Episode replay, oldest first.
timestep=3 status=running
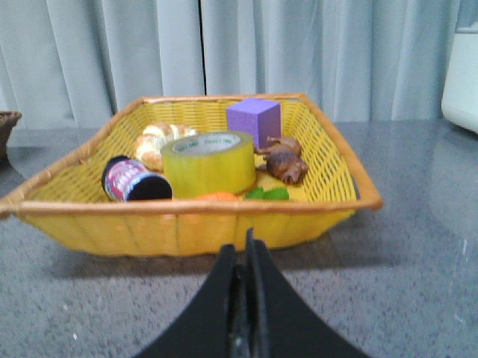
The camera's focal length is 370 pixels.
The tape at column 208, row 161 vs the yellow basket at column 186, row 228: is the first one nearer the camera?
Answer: no
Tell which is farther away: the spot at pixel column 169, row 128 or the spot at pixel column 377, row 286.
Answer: the spot at pixel column 169, row 128
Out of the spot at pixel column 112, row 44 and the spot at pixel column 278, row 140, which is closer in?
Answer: the spot at pixel column 278, row 140
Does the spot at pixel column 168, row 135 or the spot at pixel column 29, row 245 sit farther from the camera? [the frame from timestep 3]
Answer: the spot at pixel column 168, row 135
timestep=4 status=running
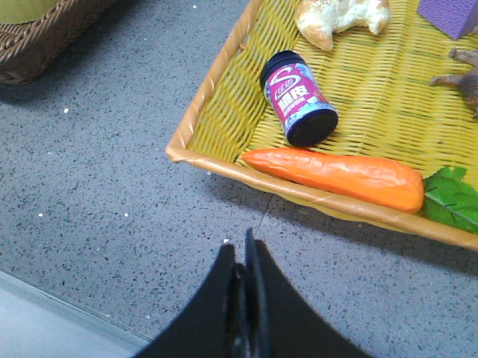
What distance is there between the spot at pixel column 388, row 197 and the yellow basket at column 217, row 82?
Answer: about 16.5 centimeters
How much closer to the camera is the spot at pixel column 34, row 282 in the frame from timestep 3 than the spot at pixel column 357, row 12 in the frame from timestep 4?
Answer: 10.5 centimeters
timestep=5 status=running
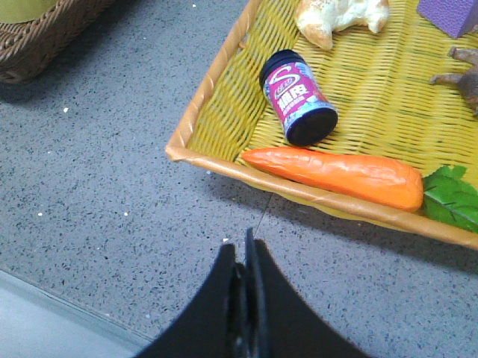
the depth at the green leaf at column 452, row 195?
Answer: about 26.1 centimeters
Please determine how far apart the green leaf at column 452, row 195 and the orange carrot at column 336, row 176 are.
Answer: about 7.9 centimeters
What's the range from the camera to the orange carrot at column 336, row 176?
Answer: about 28.3 centimeters
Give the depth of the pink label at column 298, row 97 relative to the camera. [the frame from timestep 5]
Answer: about 30.8 centimeters
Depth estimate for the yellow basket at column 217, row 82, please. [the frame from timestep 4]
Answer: about 31.4 centimeters
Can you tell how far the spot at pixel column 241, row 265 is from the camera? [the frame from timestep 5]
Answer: about 9.9 centimeters
